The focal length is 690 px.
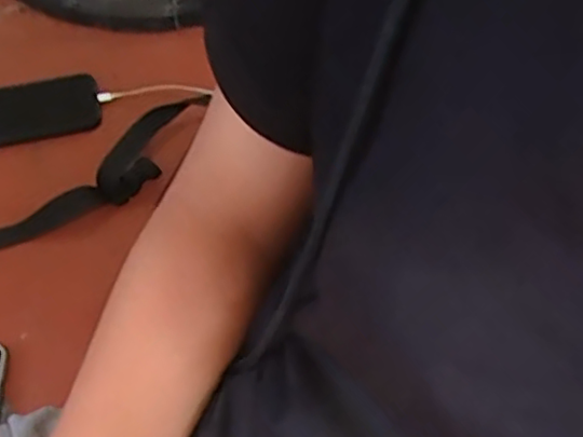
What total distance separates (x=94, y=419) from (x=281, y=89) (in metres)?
0.168

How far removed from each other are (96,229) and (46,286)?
0.232 feet

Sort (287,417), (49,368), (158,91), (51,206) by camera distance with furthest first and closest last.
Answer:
(158,91)
(51,206)
(49,368)
(287,417)

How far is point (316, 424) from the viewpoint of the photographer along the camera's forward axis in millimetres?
260

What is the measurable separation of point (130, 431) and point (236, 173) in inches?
5.04

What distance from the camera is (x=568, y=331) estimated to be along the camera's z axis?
0.182 metres

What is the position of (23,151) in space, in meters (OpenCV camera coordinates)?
(-0.274, -0.068, 0.701)

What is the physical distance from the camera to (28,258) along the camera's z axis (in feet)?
1.986

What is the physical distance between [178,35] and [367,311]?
668 millimetres

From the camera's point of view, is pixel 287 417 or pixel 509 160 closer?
pixel 509 160

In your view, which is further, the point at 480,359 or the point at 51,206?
the point at 51,206

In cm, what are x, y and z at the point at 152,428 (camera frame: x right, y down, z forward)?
(-6.4, 9.7, 31.2)

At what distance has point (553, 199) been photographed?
0.181 meters

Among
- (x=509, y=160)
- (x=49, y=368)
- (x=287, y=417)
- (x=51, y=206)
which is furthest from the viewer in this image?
(x=51, y=206)

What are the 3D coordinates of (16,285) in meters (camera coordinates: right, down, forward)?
(-0.238, 0.058, 0.588)

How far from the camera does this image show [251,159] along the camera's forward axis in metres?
0.317

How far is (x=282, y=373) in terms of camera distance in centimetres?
28.9

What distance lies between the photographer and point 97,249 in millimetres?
616

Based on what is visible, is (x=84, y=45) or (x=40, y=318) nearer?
(x=40, y=318)

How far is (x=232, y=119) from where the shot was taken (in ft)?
1.032

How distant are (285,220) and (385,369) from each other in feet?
0.388

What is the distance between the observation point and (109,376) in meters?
0.312

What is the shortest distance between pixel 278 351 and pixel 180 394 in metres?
0.056
